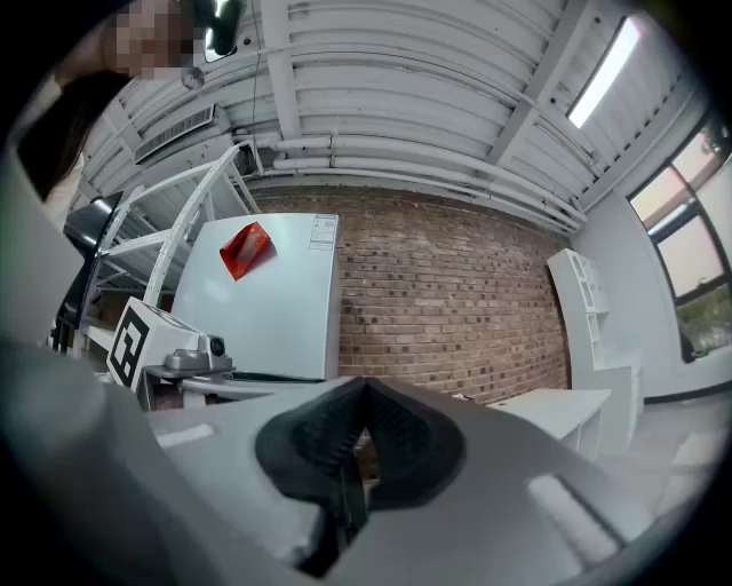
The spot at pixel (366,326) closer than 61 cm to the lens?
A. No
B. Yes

A.

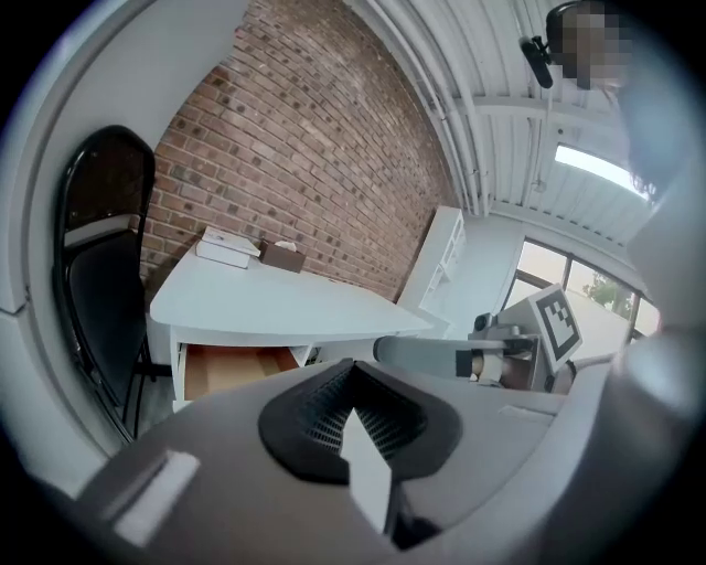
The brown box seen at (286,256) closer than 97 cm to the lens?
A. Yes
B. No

A.

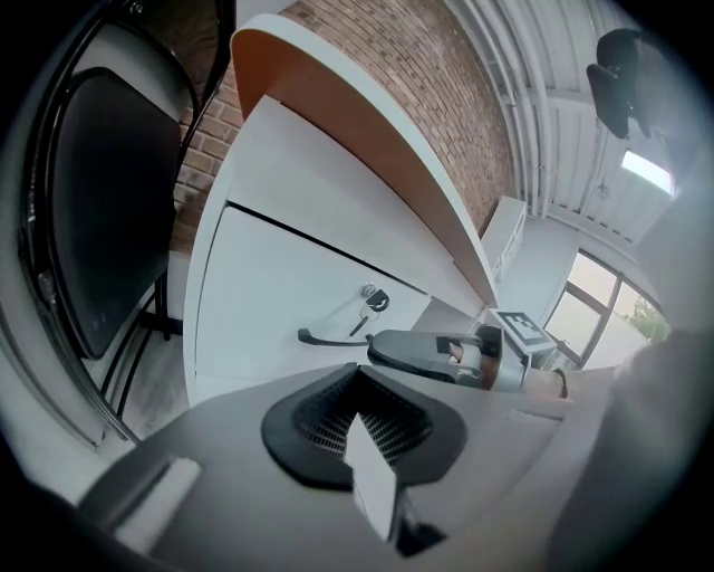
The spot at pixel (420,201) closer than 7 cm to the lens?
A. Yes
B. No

B.

